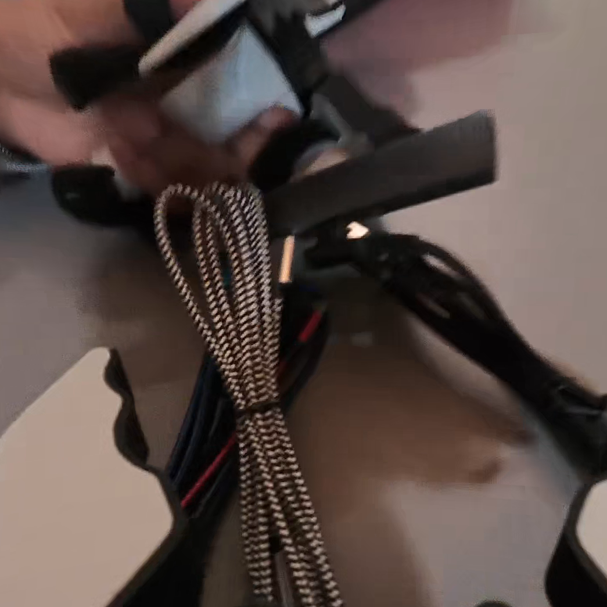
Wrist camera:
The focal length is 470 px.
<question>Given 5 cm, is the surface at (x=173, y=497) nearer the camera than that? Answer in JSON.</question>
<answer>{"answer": false}</answer>
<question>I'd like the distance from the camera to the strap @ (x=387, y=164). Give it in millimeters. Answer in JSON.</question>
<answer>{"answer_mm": 148}</answer>
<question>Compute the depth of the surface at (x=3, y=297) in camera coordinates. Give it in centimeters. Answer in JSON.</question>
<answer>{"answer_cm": 23.4}</answer>
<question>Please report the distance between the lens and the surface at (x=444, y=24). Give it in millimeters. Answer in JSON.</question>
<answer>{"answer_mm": 294}</answer>
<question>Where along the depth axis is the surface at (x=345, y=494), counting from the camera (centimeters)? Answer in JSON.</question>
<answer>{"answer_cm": 16.0}</answer>
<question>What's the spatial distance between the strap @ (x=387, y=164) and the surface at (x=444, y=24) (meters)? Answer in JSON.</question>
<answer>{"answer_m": 0.200}</answer>
